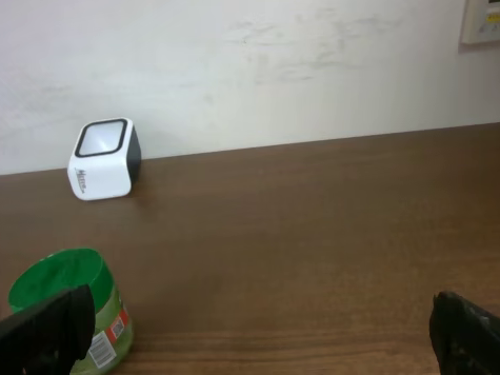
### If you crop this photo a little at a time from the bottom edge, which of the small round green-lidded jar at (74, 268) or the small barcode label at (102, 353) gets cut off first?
The small barcode label.

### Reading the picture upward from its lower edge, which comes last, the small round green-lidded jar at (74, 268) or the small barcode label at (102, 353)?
The small round green-lidded jar.

